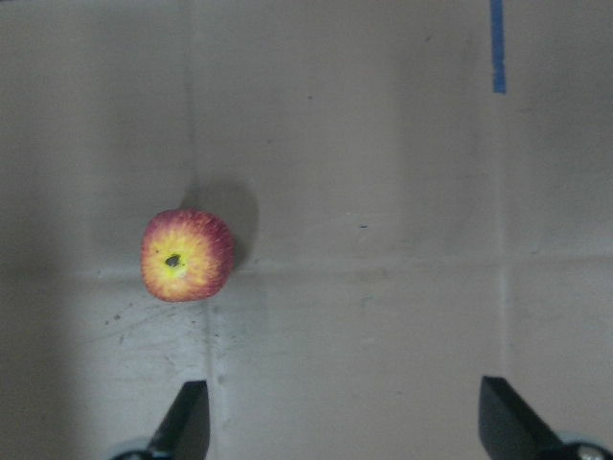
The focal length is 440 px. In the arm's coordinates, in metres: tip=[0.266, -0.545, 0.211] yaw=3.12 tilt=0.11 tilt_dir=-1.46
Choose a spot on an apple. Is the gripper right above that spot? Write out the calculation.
Apple: pixel (188, 243)
Going straight down, the gripper lands at: (329, 301)
Gap right in the picture ≈ -0.097 m
Gap up in the picture ≈ 0.052 m
Picture right, in the arm's axes = (cos(yaw), sin(yaw)) = (cos(3.12), sin(3.12)) = (-1.000, 0.022)
Picture up, in the arm's axes = (-sin(yaw), cos(yaw)) = (-0.022, -1.000)
Move = gap right · picture right + gap up · picture up = -0.097 · (-1.000, 0.022) + 0.052 · (-0.022, -1.000) = (0.096, -0.054) m
Goal = tip + move = (0.266, -0.545) + (0.096, -0.054) = (0.362, -0.599) m
Distance to move = √(0.096² + (-0.054)²) = 0.110 m
Lined up (within 0.02 m)? 0.110 ≥ 0.02, so no
